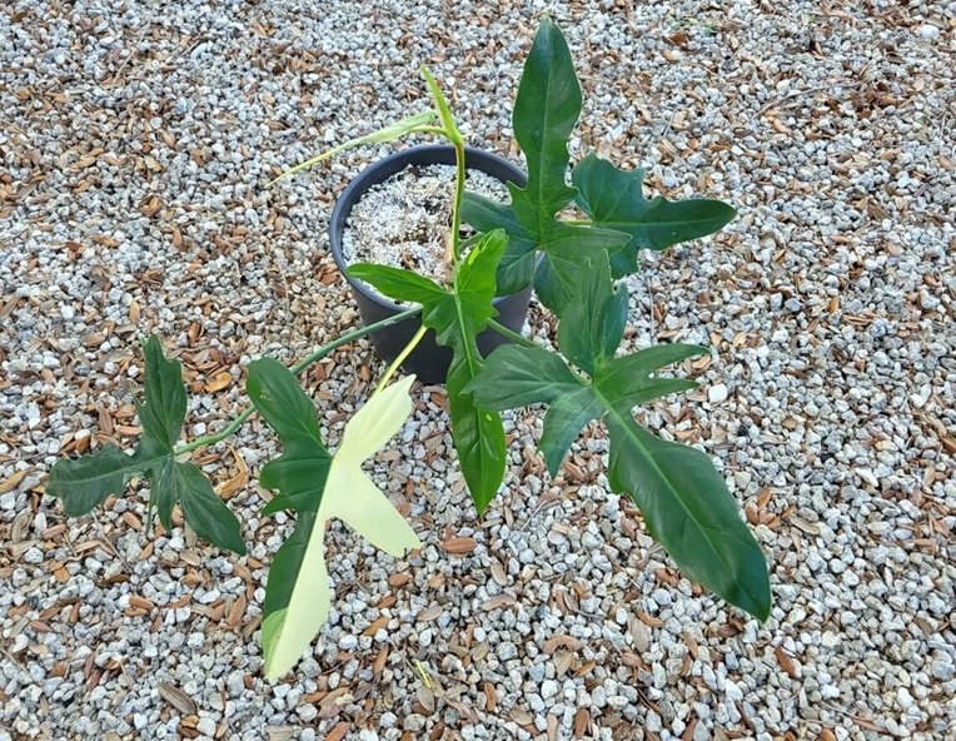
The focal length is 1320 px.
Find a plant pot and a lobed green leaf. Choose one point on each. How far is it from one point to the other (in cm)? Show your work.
Plant pot: at (387, 308), depth ≈ 117.8 cm
Lobed green leaf: at (467, 359), depth ≈ 101.6 cm
Offset in the image plane ≈ 8.7 cm
Depth offset = 117.8 − 101.6 = 16.2 cm
Distance = √(offset in the image plane² + depth offset²) = √(8.7² + 16.2²) = 18.4 cm
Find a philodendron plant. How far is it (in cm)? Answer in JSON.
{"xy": [472, 379], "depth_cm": 93.8}
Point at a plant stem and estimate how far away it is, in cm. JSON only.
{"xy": [297, 369], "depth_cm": 105.1}
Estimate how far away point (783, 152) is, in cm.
150.3
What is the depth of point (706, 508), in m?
0.848
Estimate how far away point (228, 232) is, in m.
1.430
